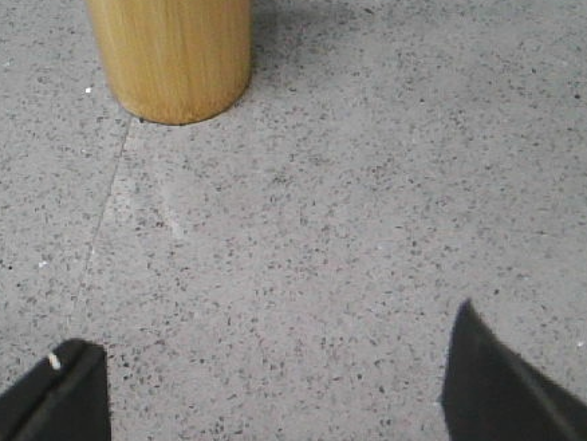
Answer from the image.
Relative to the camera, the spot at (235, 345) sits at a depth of 285mm.
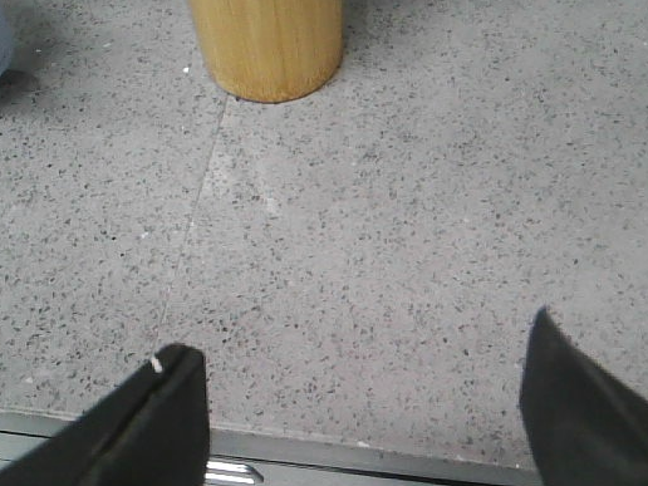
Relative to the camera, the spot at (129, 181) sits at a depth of 322mm.
